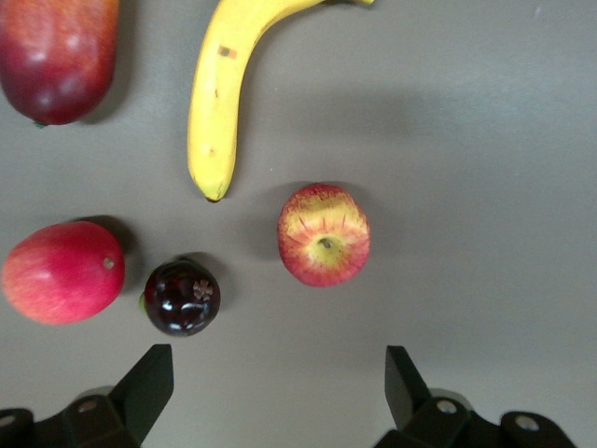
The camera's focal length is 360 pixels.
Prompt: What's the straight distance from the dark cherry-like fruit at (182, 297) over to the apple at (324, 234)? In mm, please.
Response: The distance is about 119 millimetres.

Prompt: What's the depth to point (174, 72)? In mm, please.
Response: It's roughly 267 millimetres from the lens.

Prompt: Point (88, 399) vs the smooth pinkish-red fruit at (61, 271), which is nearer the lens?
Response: Point (88, 399) is closer to the camera.

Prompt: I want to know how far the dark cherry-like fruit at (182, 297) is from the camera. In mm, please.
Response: Around 274 millimetres.

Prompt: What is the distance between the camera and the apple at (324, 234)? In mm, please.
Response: Its depth is about 248 millimetres.

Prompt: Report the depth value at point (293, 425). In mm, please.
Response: Estimated at 384 millimetres.

